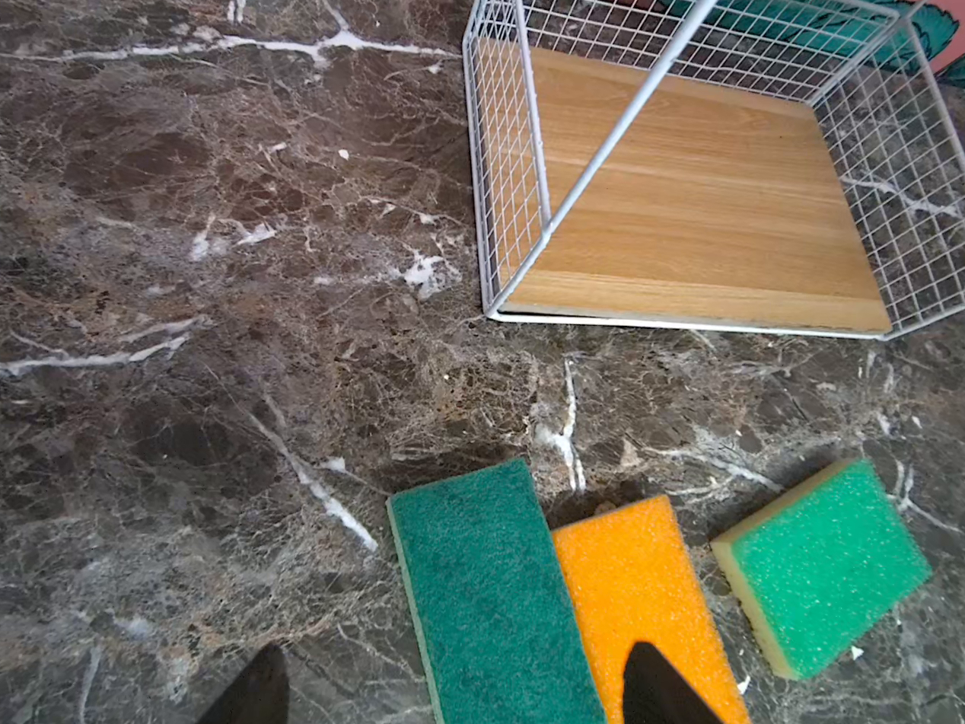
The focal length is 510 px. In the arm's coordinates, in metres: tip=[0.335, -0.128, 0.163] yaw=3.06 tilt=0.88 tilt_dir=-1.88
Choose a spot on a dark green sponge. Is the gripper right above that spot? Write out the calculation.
Dark green sponge: at (514, 696)
Spot straight below the gripper: (360, 631)
Error right in the image ≈ 0.065 m
Error up in the image ≈ -0.024 m
Image right, in the arm's axes = (cos(yaw), sin(yaw)) = (cos(3.06), sin(3.06)) = (-0.997, 0.082)
Image up, in the arm's axes = (-sin(yaw), cos(yaw)) = (-0.082, -0.997)
Move = error right × image right + error up × image up = 0.065 × (-0.997, 0.082) + (-0.024) × (-0.082, -0.997) = (-0.063, 0.029) m
Target = tip + move = (0.335, -0.128) + (-0.063, 0.029) = (0.272, -0.099) m
Distance to move = √((-0.063)² + 0.029²) = 0.069 m
Lined up (within 0.02 m)? 0.069 ≥ 0.02, so no
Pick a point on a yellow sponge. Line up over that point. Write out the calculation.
Yellow sponge: at (636, 594)
Spot straight below the gripper: (360, 631)
Error right in the image ≈ 0.129 m
Error up in the image ≈ 0.013 m
Image right, in the arm's axes = (cos(yaw), sin(yaw)) = (cos(3.06), sin(3.06)) = (-0.997, 0.082)
Image up, in the arm's axes = (-sin(yaw), cos(yaw)) = (-0.082, -0.997)
Move = error right × image right + error up × image up = 0.129 × (-0.997, 0.082) + 0.013 × (-0.082, -0.997) = (-0.130, -0.002) m
Target = tip + move = (0.335, -0.128) + (-0.130, -0.002) = (0.205, -0.130) m
Distance to move = √((-0.130)² + (-0.002)²) = 0.130 m
Lined up already (within 0.02 m)? 0.130 ≥ 0.02, so no
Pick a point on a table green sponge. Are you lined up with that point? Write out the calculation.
Table green sponge: at (819, 559)
Spot straight below the gripper: (360, 631)
Error right in the image ≈ 0.243 m
Error up in the image ≈ 0.029 m
Image right, in the arm's axes = (cos(yaw), sin(yaw)) = (cos(3.06), sin(3.06)) = (-0.997, 0.082)
Image up, in the arm's axes = (-sin(yaw), cos(yaw)) = (-0.082, -0.997)
Move = error right × image right + error up × image up = 0.243 × (-0.997, 0.082) + 0.029 × (-0.082, -0.997) = (-0.245, -0.009) m
Target = tip + move = (0.335, -0.128) + (-0.245, -0.009) = (0.090, -0.137) m
Distance to move = √((-0.245)² + (-0.009)²) = 0.245 m
Lined up (within 0.02 m)? 0.245 ≥ 0.02, so no
